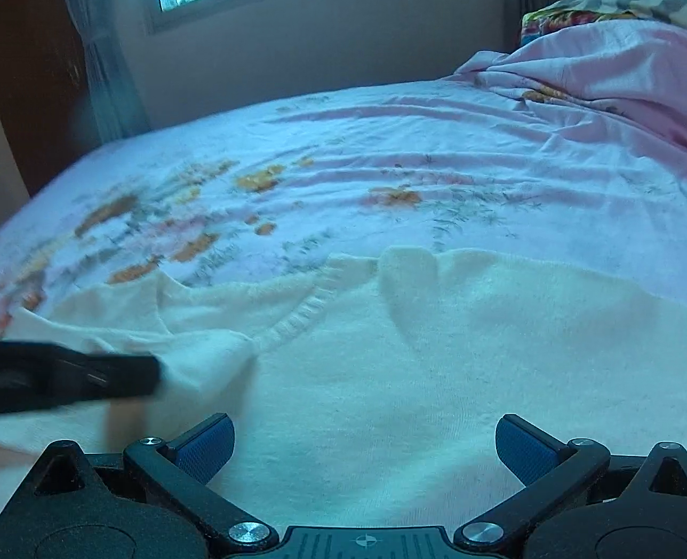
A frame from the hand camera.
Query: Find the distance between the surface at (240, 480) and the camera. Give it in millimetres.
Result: Its depth is about 170 mm.
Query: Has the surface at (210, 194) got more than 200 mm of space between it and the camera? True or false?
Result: True
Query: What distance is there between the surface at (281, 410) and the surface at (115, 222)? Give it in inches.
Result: Roughly 17.4 in in a straight line.
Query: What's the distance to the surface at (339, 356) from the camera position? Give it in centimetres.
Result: About 22.9 cm from the camera.
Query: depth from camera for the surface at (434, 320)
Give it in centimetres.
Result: 24.0 cm, roughly.
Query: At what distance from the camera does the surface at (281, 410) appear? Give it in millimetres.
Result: Around 200 mm.
